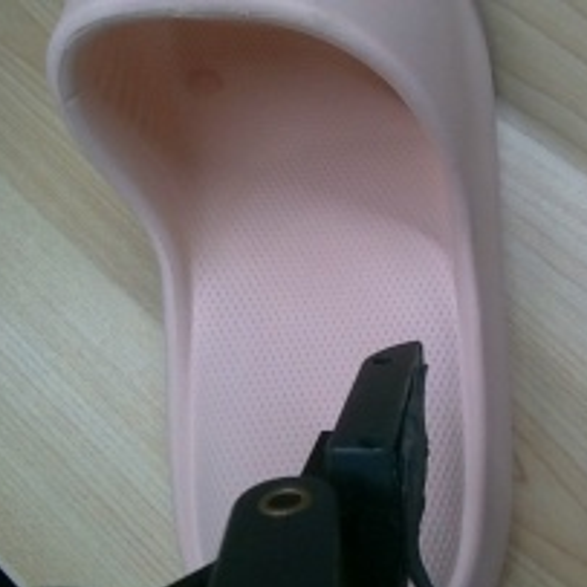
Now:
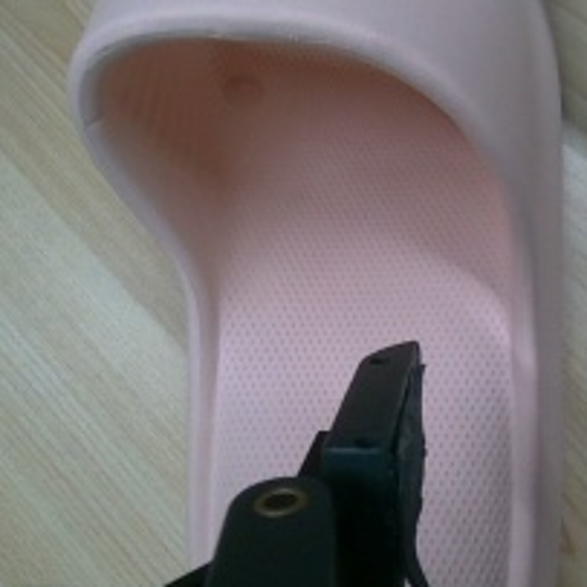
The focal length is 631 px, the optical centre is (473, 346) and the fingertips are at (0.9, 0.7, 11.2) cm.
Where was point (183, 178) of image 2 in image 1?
[152, 153]
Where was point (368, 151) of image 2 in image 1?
[320, 131]
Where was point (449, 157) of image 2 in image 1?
[392, 131]
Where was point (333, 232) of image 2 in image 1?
[293, 205]
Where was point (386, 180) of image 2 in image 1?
[337, 156]
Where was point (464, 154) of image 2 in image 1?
[405, 127]
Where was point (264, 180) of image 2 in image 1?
[226, 160]
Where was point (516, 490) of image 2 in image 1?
[467, 442]
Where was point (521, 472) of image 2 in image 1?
[472, 424]
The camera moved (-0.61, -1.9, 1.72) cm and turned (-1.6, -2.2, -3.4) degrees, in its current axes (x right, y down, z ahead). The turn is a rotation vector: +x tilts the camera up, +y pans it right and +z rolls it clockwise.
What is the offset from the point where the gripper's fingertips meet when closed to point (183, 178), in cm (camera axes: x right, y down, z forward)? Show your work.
In image 1: (152, 153)
Lens distortion: small
Corrected for the turn = (152, 153) rotated by (1.6, 2.2, 3.4) degrees = (191, 119)
Disparity in y = 119 - 178 = -59 px
Pixels from centre = 119 - 346 = -227 px
Depth = (focal length * move down - pixels from centre * move ahead) / disparity = (631 * (-1.9) - (-227) * 1.72) / (-59) = (-1198.9 - (-390.44)) / (-59) = -808.46 / (-59) = 13.7 cm
Right of the camera = (x - centre x) * depth / focal length = (183 - 473) * 13.7 / 631 = -6.3 cm
Down from the camera = (y - centre y) * depth / focal length = (178 - 346) * 13.7 / 631 = -3.6 cm
Offset = (right, down, depth) - fingertips = (-6.3, -3.6, 13.7) - (0.9, 0.7, 11.2) = (-7.2, -4.3, 2.5) cm
Between the fingers? no
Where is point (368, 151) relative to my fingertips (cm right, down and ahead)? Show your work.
In image 1: (320, 131)
Lens distortion: small
Corrected for the turn = (320, 131) rotated by (1.6, 2.2, 3.4) degrees = (358, 105)
Disparity in y = 105 - 151 = -46 px
Pixels from centre = 105 - 346 = -241 px
Depth = (focal length * move down - pixels from centre * move ahead) / disparity = (631 * (-1.9) - (-241) * 1.72) / (-46) = (-1198.9 - (-414.52)) / (-46) = -784.38 / (-46) = 17.1 cm
Right of the camera = (x - centre x) * depth / focal length = (368 - 473) * 17.1 / 631 = -2.8 cm
Down from the camera = (y - centre y) * depth / focal length = (151 - 346) * 17.1 / 631 = -5.3 cm
Offset = (right, down, depth) - fingertips = (-2.8, -5.3, 17.1) - (0.9, 0.7, 11.2) = (-3.7, -6.0, 5.9) cm
Between the fingers? no
